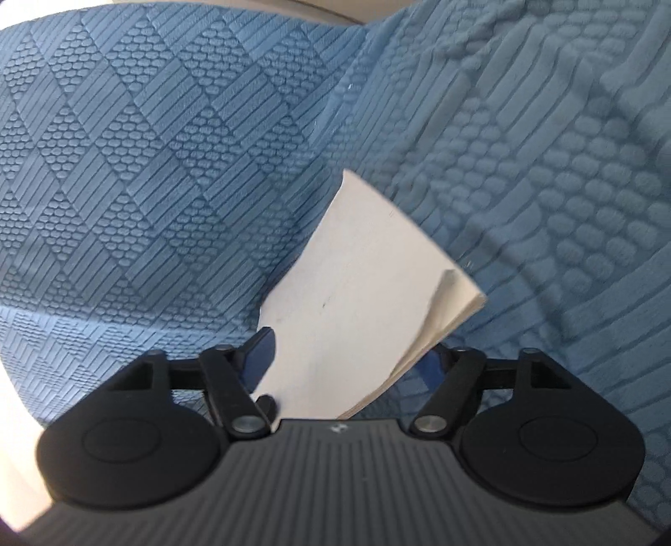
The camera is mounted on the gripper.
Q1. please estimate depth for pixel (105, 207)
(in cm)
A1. ~23.9 centimeters

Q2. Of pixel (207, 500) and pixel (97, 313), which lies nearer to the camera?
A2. pixel (207, 500)

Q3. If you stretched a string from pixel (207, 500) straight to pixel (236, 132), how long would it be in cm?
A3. ~28.6 centimeters

